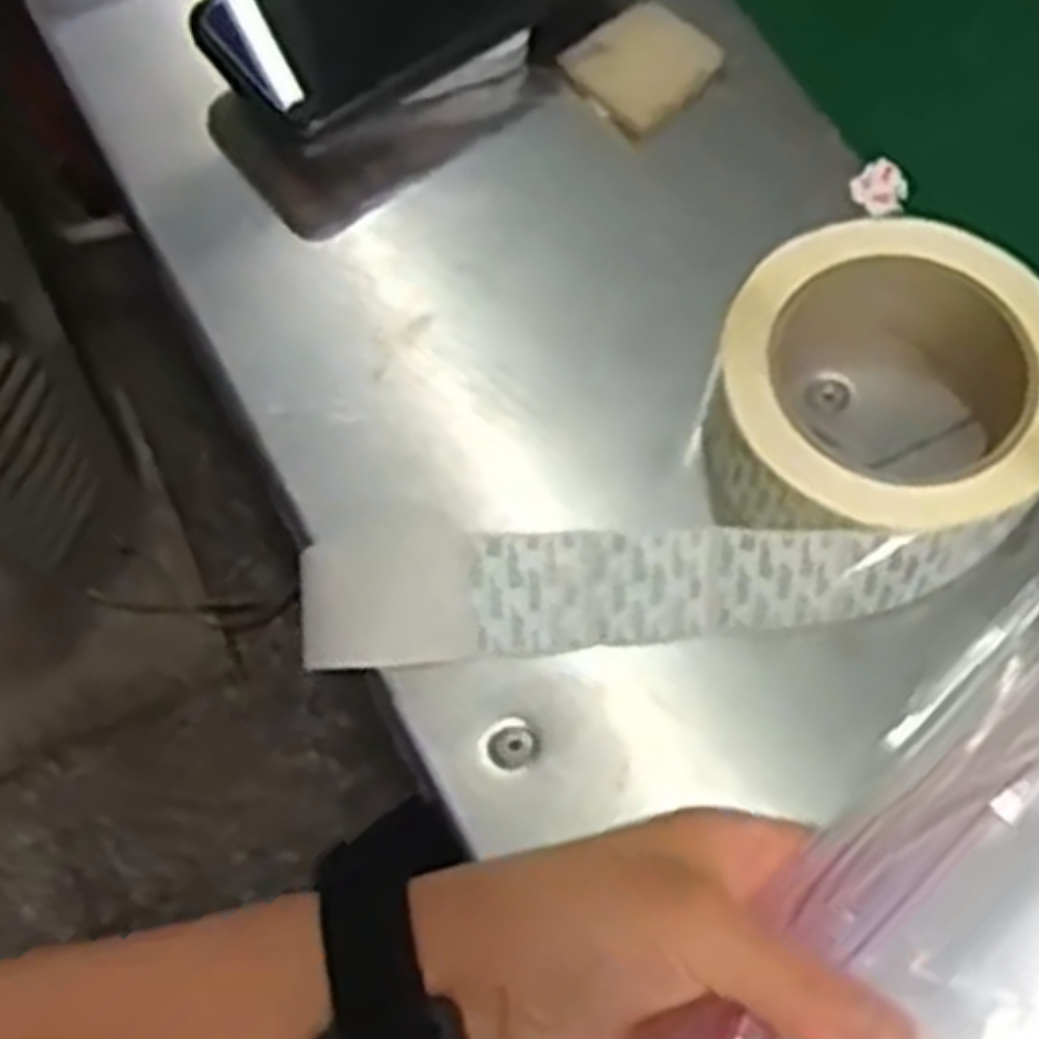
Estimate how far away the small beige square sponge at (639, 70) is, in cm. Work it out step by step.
Opposite edges: (595, 103), (691, 23)
Physical size ~ 4.6 cm
Apparent size = sqrt((691 - 595)**2 + (103 - 23)**2) = 125 px
Focal length ~ 1470 px
Distance from the camera = focal length * physical size / apparent size = 1470 * 4.6 / 125 = 54.1 cm
